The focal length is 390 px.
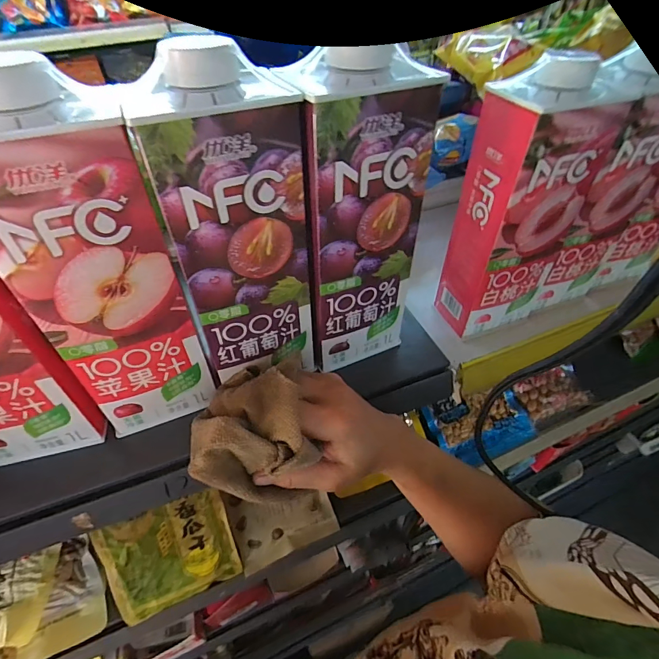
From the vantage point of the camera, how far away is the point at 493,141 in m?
0.316

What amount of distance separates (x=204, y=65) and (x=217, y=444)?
216 mm

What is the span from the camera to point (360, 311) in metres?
0.338

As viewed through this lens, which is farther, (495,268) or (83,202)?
(495,268)

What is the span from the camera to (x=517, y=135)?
29.3cm

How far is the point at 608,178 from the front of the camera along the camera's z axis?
0.345 m

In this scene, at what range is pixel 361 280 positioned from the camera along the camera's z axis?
1.023ft

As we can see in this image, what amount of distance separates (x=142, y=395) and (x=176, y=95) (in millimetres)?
217

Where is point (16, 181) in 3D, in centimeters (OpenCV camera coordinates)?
(-15.0, -7.1, 18.7)

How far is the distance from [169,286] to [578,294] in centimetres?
46.1

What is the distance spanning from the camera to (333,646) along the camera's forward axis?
1.171 meters

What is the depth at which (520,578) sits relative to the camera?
0.244m

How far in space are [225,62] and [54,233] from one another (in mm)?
128

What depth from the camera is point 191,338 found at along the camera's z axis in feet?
0.975

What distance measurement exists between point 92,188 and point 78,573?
0.488 meters

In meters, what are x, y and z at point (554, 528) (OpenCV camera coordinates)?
(0.183, 0.161, 0.316)

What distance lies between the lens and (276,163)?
23.0cm

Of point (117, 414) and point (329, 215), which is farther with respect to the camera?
point (117, 414)

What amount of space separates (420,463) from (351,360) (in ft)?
0.368

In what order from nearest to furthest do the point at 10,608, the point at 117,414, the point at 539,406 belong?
the point at 117,414 < the point at 10,608 < the point at 539,406

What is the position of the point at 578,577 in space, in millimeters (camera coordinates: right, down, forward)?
(136, 136, 213)

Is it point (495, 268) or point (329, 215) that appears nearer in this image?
point (329, 215)

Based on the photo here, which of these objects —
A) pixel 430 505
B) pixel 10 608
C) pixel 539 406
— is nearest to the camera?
pixel 430 505
